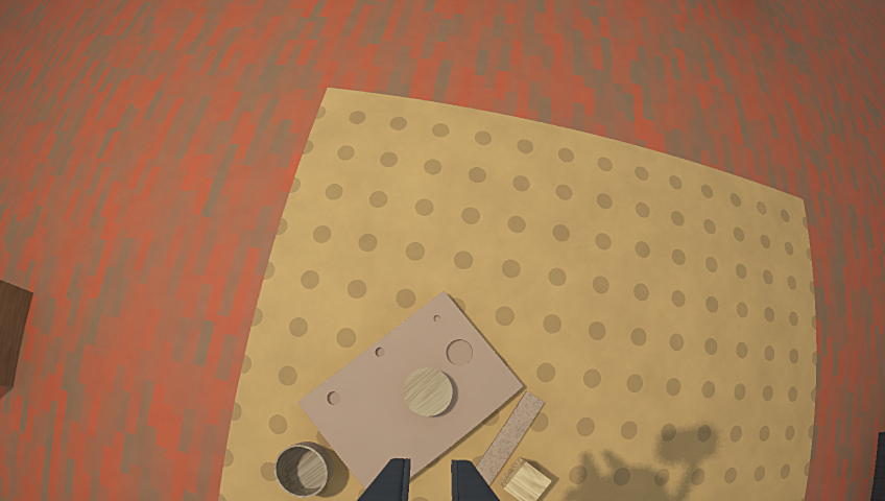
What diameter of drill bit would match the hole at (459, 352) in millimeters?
30 mm

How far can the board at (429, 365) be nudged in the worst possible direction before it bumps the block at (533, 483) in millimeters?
63 mm

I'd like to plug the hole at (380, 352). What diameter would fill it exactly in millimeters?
11 mm

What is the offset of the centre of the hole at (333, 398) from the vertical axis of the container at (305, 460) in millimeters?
89 mm

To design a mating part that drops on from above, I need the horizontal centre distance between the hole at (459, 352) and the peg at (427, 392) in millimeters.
57 mm

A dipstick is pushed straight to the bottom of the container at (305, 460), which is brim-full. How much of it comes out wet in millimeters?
37 mm

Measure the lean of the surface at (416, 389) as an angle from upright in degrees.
90 degrees

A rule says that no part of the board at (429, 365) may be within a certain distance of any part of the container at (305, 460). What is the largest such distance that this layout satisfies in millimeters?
10 mm

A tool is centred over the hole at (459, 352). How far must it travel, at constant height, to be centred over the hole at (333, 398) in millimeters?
151 mm

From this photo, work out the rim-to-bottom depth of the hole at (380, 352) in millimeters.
5 mm

